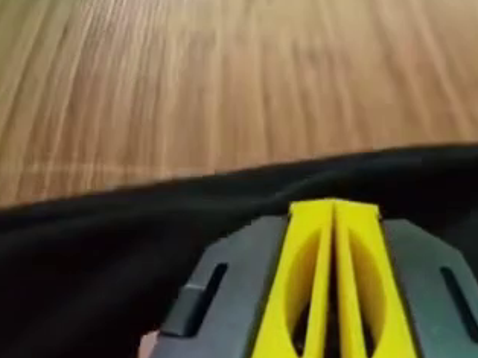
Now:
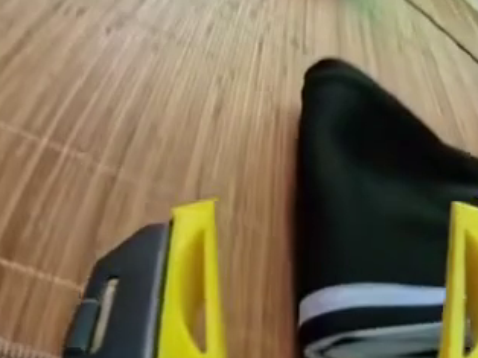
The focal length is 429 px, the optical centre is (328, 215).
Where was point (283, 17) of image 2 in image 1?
[283, 15]
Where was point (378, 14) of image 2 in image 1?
out of view
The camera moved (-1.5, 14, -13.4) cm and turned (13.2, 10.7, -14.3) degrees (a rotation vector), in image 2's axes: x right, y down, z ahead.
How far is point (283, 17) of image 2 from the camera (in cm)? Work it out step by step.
Match in image 1: (283, 15)
Lens distortion: too large to triangulate
Depth ~ 48.4 cm
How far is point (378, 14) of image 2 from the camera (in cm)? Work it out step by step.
Match in image 1: out of view, so can't triangulate
Depth ~ 70.9 cm
